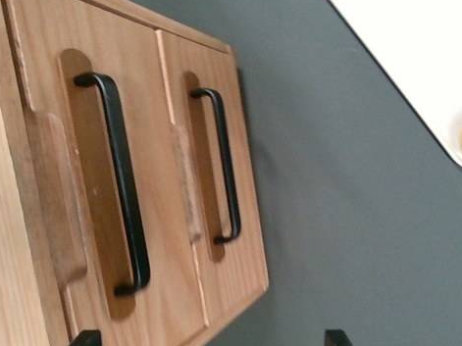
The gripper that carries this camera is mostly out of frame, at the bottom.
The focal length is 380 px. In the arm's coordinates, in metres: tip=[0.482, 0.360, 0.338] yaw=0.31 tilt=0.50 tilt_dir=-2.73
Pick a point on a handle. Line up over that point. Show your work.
Handle: at (140, 263)
Spot straight below the gripper: (367, 201)
Error right in the image ≈ -0.115 m
Error up in the image ≈ -0.011 m
Image right, in the arm's axes = (cos(yaw), sin(yaw)) = (cos(0.31), sin(0.31)) = (0.952, 0.305)
Image up, in the arm's axes = (-sin(yaw), cos(yaw)) = (-0.305, 0.952)
Move = error right × image right + error up × image up = -0.115 × (0.952, 0.305) + (-0.011) × (-0.305, 0.952) = (-0.106, -0.046) m
Target = tip + move = (0.482, 0.360) + (-0.106, -0.046) = (0.376, 0.314) m
Length of the move = √((-0.106)² + (-0.046)²) = 0.116 m
Lined up already (within 0.02 m)? 0.116 ≥ 0.02, so no
